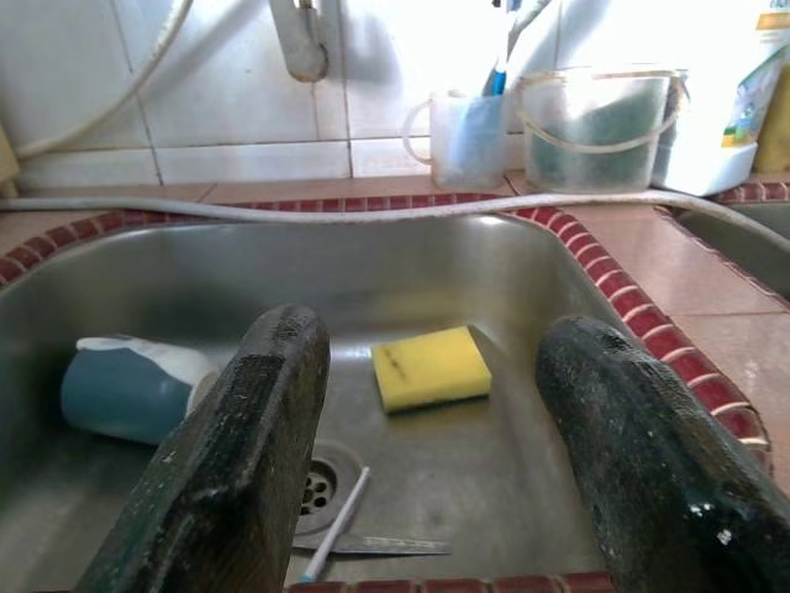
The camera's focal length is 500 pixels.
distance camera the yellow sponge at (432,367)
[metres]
0.436 m

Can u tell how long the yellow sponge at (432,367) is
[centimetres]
9.3 cm

